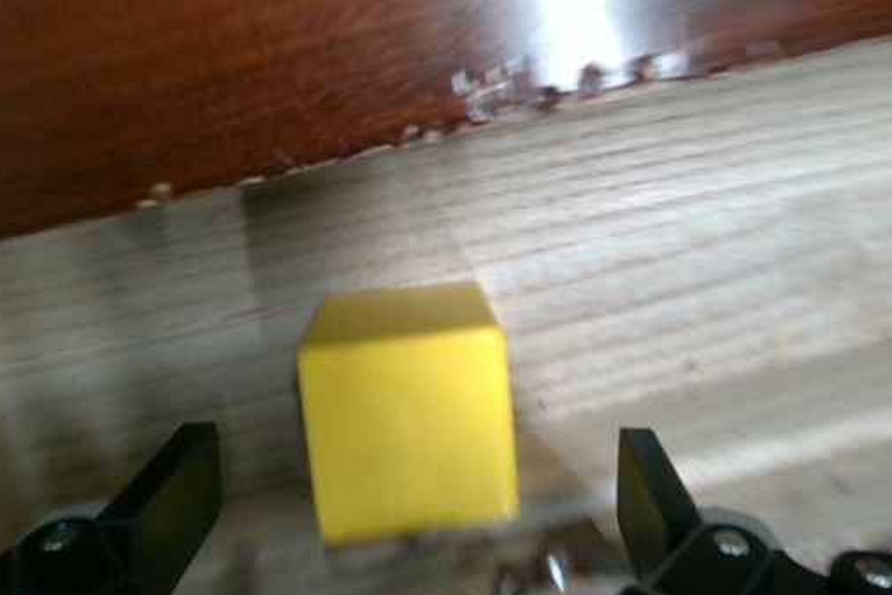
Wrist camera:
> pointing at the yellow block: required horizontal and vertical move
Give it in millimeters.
Just 4 millimeters left and 23 millimeters up.
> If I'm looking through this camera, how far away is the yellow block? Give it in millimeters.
It's 150 millimeters away.
